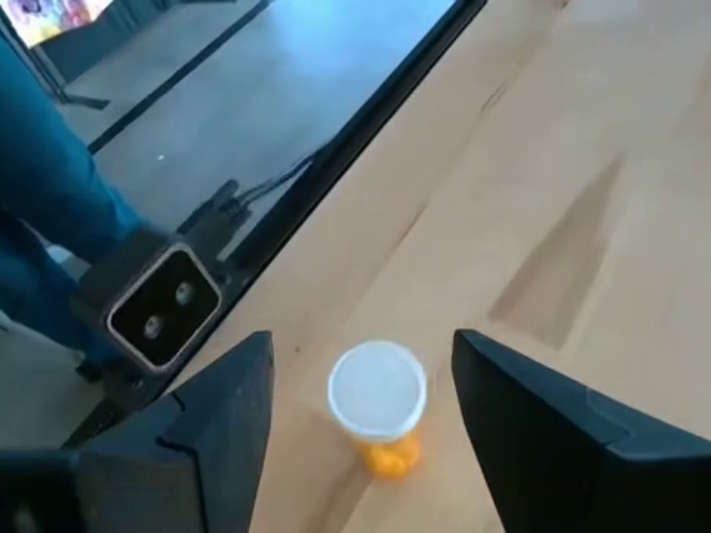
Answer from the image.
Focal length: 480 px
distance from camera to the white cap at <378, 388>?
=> ~130 mm
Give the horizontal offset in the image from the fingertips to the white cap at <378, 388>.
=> 4 mm to the right
